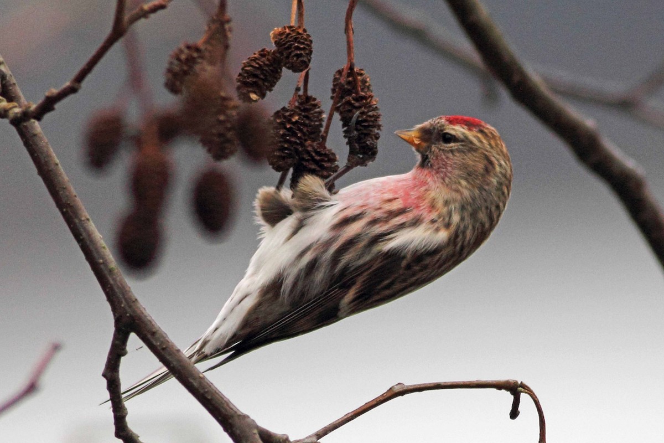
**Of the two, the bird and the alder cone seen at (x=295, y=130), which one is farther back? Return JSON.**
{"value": "bird"}

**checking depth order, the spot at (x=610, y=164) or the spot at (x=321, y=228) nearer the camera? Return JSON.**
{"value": "spot at (x=610, y=164)"}

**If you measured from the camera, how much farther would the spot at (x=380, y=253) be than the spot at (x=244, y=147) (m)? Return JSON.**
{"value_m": 0.111}

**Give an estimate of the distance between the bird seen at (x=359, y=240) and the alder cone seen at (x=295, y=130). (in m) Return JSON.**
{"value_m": 0.076}

